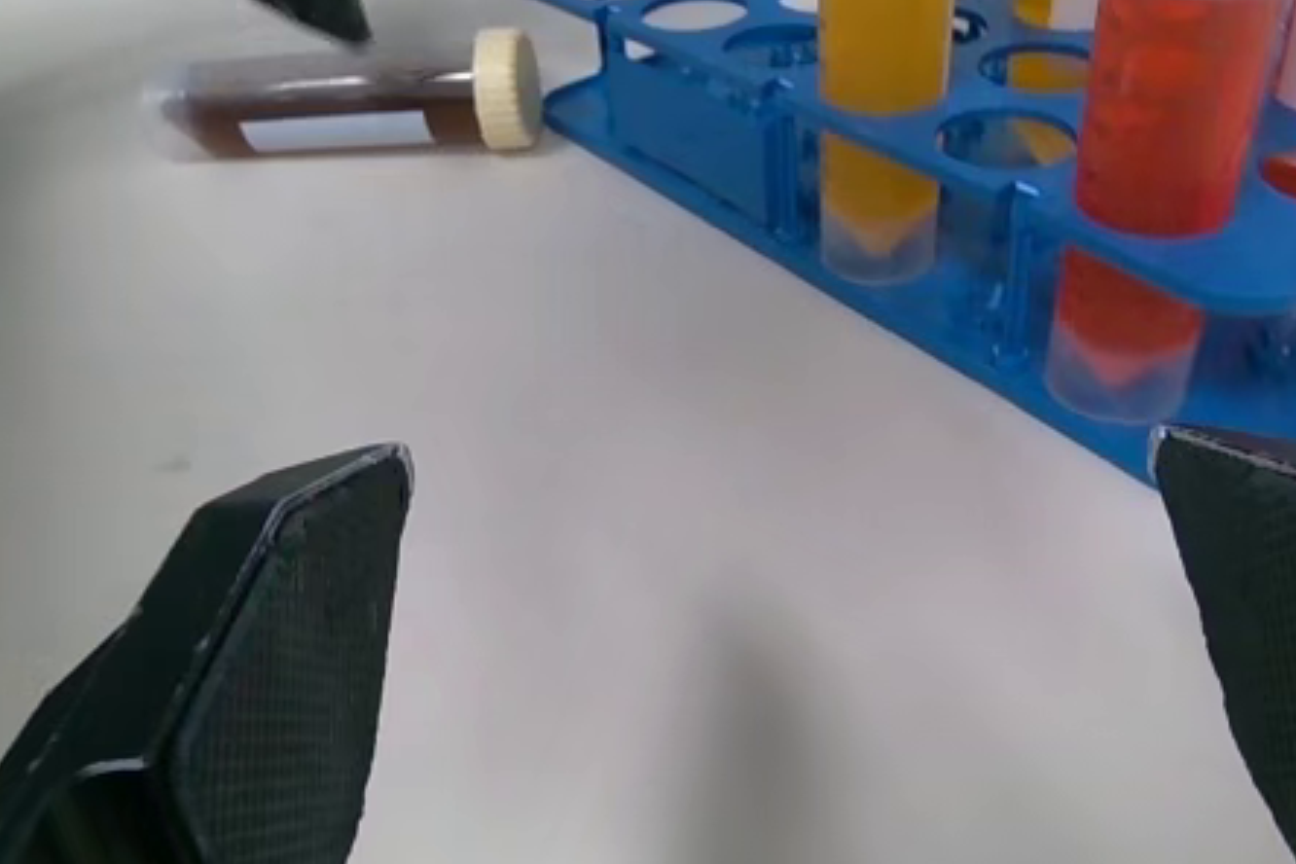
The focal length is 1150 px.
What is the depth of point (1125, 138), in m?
0.191
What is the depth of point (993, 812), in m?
0.160
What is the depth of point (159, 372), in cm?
26.0
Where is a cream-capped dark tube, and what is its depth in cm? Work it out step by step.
Pixel: (305, 103)
Edges: (147, 98), (538, 89)
Size in pixels = sqrt((538 - 147)^2 + (98 - 89)^2) = 391 px
True size ≈ 11.5 cm
Depth = focal length * true size / size in pixels = 1150 * 11.5 / 391 = 33.8 cm
